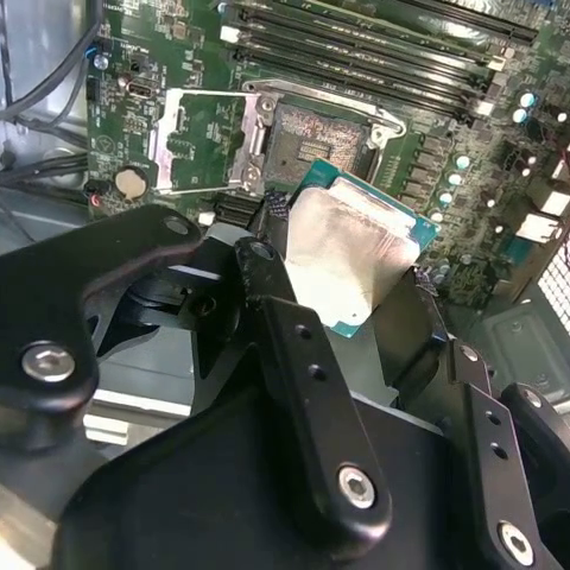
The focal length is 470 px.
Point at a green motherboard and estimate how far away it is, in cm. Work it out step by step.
Position in the image: (447, 103)
Endpoints: (90, 153), (558, 153)
Span in pixels = 558 − 90 = 468 px
Actual span ≈ 29.9 cm
Depth = focal length × actual span / span in pixels = 470 × 29.9 / 468 = 30.0 cm
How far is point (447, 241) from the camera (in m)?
0.338
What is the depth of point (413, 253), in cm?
14.3
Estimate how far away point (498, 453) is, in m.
0.083
